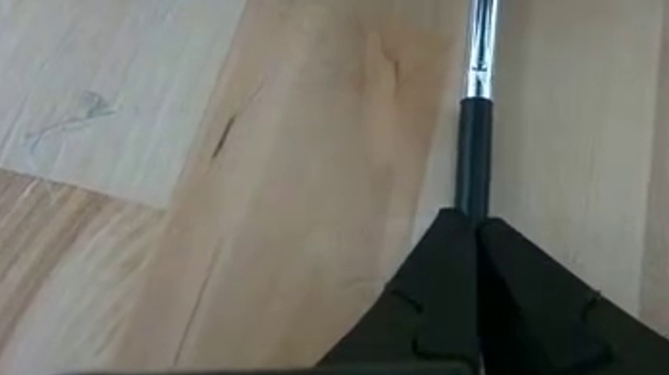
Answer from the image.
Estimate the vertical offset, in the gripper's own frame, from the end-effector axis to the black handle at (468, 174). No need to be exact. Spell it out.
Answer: Up one centimetre
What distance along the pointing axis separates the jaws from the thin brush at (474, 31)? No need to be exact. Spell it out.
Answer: Three centimetres
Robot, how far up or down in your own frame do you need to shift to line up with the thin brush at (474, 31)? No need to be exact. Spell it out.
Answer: Up three centimetres
